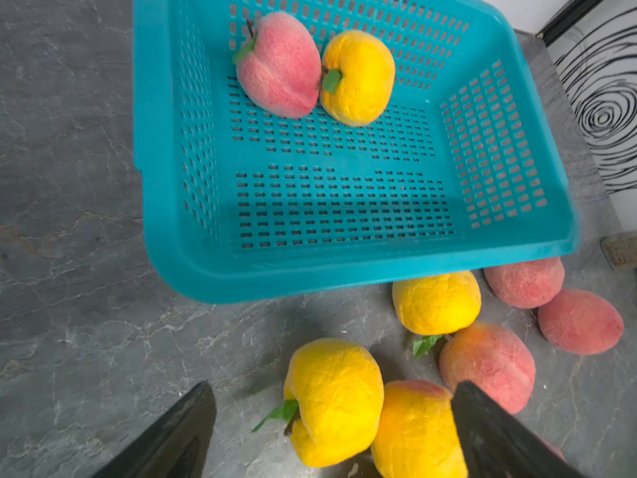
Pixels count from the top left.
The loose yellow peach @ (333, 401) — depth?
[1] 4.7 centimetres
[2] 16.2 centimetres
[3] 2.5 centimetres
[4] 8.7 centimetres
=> [2]
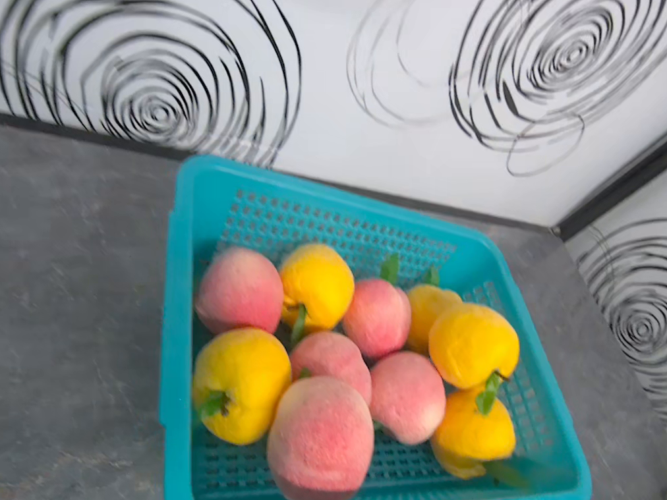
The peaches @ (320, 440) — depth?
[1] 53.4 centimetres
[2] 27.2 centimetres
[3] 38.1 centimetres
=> [2]
